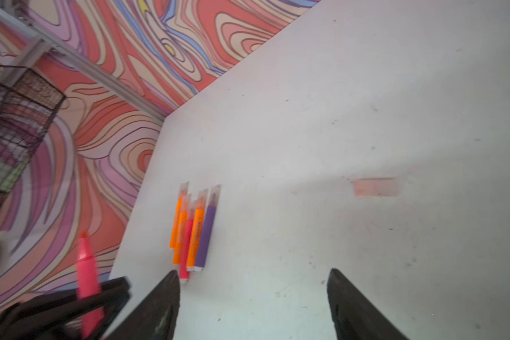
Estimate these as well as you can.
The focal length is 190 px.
Q1. If the pink pen near [89, 288] were slid sideways to the farther side edge of the photo, which edge would it reach, right or left?
A1. right

Q2. To set a cup down right next to the pink pen near [89, 288], which side of the image should it go on, left or right?
A2. left

Q3. Does the bright orange marker pen near [203, 194] fail to be farther from the camera than the pink pen near [89, 288]?
A3. no

Q4. If rows were numbered upward starting from the bottom edge, which of the pink pen near [89, 288] or the bright orange marker pen near [203, 194] would be in a lower-numbered row?
A4. the pink pen

Q5. Would the pink pen near [89, 288] need a longer hook than the bright orange marker pen near [203, 194] to pull it in to the camera?
A5. no

